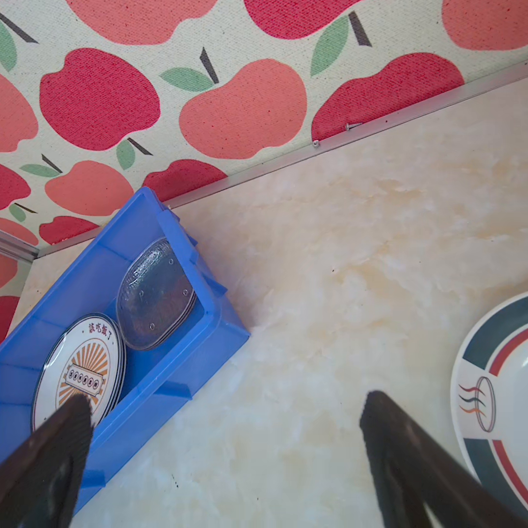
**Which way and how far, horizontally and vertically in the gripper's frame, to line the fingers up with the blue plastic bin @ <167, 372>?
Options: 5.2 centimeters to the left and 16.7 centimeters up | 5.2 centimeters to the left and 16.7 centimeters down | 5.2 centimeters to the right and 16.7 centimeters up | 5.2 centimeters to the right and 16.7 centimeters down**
5.2 centimeters to the left and 16.7 centimeters down

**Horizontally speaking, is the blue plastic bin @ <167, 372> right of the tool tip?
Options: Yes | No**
No

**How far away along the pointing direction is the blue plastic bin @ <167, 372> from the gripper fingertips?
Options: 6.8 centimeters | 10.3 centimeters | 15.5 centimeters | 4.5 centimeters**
15.5 centimeters

